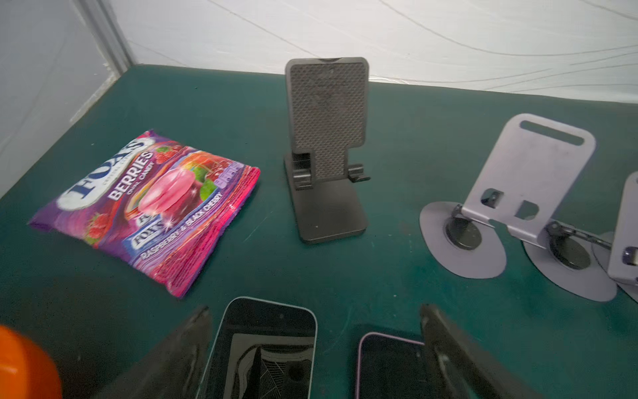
How far vertically does the phone at (x=262, y=355) sit from the gripper's forward line, in the gripper's own frame (inches)? A rough figure will do. Format: JSON Use signs: + is down.
Answer: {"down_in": 3}
Looking at the image, how far left or right of the fingertips is the crinkled candy bag at (x=154, y=206) (inches)? A rough figure will do. Format: JSON Positive means right.
Answer: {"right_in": -6}
Determine if the end effector, advanced 10 in along its pointing direction, would still be short of the crinkled candy bag at (x=154, y=206). Format: JSON
Answer: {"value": false}
